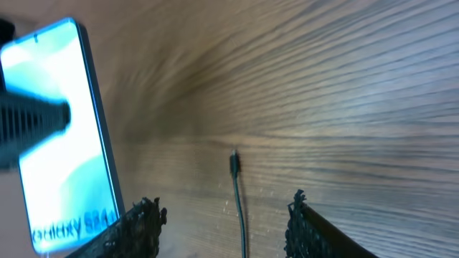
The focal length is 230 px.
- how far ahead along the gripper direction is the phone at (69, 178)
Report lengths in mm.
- about 55mm
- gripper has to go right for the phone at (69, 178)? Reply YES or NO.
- NO
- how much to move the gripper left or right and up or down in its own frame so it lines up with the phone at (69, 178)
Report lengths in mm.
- 107mm left, then 25mm down
